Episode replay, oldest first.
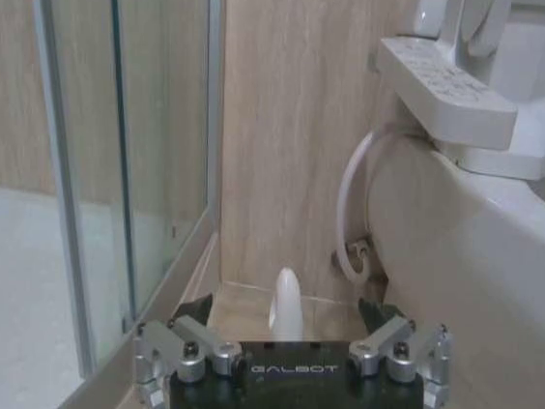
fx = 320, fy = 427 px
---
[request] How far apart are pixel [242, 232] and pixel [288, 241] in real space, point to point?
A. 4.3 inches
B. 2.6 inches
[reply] A.
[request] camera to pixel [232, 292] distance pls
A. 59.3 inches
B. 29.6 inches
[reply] B.
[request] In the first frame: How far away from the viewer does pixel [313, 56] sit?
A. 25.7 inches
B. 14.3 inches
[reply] A.
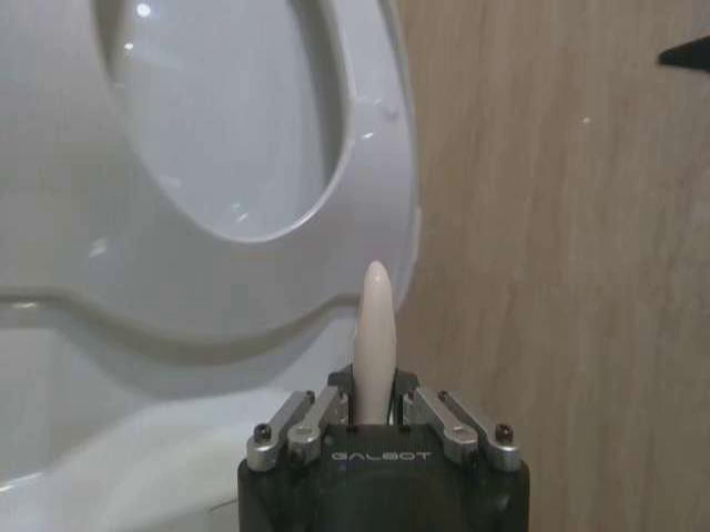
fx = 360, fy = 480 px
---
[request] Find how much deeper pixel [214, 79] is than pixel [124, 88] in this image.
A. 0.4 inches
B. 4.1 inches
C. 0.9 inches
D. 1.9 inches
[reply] D.
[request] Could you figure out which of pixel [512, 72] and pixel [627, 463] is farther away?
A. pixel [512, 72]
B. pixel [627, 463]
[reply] A.
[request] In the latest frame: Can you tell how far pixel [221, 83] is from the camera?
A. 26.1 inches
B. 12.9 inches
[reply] B.
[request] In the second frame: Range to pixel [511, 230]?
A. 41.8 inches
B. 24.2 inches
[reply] B.
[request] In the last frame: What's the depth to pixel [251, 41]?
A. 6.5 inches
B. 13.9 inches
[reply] B.
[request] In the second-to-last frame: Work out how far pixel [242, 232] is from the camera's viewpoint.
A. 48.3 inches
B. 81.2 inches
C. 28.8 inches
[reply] C.
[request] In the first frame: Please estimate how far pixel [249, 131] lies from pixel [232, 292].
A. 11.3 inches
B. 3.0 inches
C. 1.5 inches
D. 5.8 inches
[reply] A.
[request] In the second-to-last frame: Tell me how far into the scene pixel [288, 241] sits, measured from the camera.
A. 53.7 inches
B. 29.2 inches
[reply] B.
